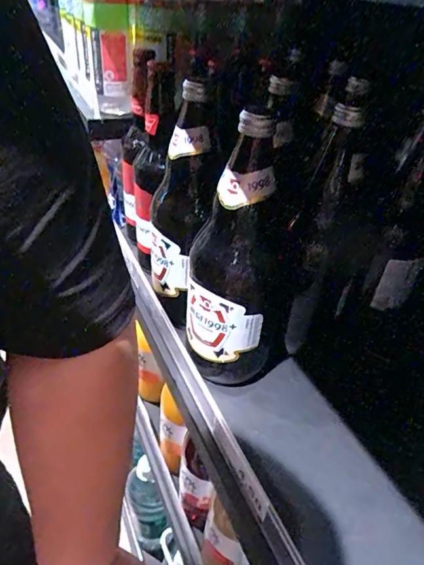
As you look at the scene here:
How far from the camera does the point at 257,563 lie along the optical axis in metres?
0.319

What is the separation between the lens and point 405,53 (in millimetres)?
203

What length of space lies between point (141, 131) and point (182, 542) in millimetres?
613

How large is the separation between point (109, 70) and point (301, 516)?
0.564m

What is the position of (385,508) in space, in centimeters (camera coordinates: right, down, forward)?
(14.5, 19.0, 34.2)

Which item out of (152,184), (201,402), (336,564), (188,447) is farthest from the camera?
(188,447)

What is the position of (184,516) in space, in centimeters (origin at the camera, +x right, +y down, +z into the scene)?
(-4.2, 36.6, 63.7)

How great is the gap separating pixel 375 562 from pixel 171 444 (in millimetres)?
408

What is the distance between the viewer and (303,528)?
324mm

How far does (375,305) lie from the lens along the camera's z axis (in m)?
0.478

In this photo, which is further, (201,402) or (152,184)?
(152,184)

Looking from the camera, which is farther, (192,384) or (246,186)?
(192,384)

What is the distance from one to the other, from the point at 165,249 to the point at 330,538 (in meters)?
0.301

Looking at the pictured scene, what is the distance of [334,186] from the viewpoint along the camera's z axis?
0.456 meters

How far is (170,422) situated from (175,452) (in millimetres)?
73

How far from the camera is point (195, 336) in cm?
40.5

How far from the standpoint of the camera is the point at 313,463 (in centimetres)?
36.6

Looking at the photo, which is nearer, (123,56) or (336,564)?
(336,564)

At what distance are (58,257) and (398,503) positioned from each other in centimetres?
33.9

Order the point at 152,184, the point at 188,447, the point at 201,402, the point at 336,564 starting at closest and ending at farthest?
the point at 336,564, the point at 201,402, the point at 152,184, the point at 188,447

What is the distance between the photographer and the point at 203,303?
1.225 feet

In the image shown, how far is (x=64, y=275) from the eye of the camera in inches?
10.27

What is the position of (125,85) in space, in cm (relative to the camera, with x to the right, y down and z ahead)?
(-12.3, -27.9, 57.9)
